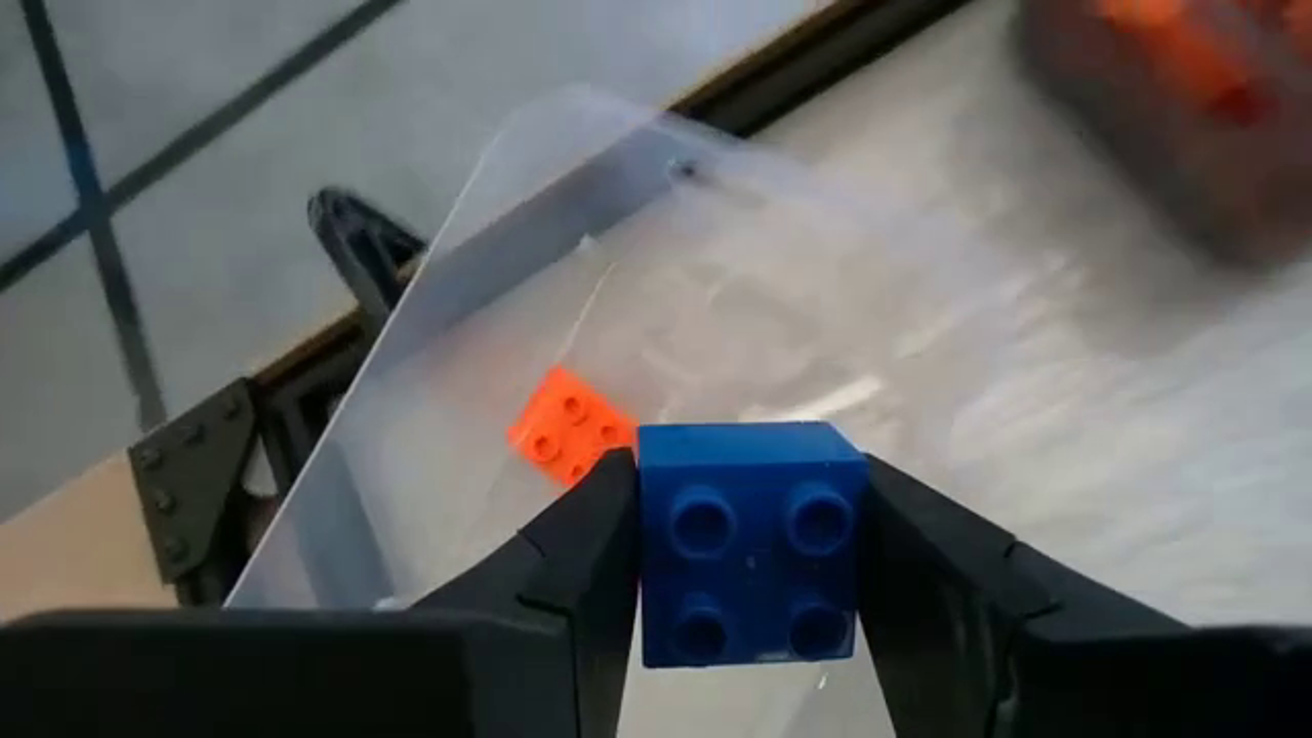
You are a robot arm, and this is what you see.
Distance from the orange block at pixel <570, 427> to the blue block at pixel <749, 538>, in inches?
5.2 inches
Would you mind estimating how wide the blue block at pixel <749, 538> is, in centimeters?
2.9 centimeters
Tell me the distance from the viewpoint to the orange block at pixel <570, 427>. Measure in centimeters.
21.4 centimeters
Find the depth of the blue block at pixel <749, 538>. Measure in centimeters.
9.0 centimeters
